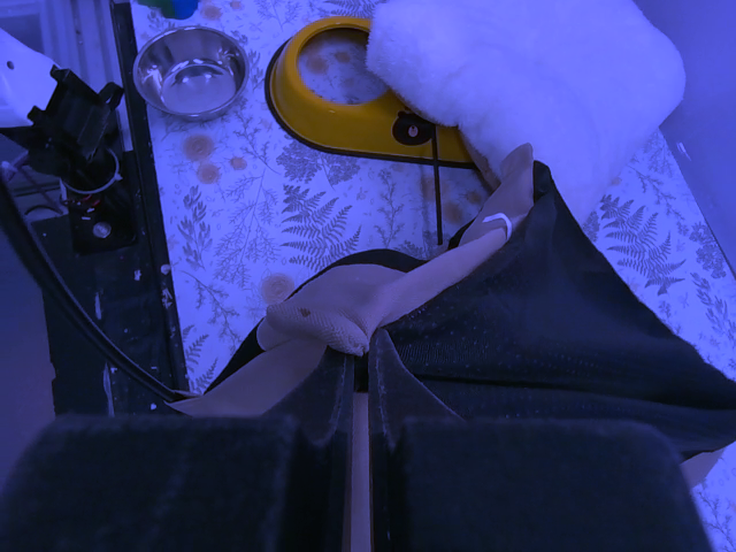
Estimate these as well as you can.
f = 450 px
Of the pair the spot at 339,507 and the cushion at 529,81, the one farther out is the cushion at 529,81.
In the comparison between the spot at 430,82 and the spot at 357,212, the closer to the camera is the spot at 430,82.
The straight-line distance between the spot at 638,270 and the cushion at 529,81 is 28.7 centimeters.
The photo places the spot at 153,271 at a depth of 52.0 centimeters.
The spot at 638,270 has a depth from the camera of 58.5 centimeters.
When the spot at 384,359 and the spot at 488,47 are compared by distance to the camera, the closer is the spot at 384,359.
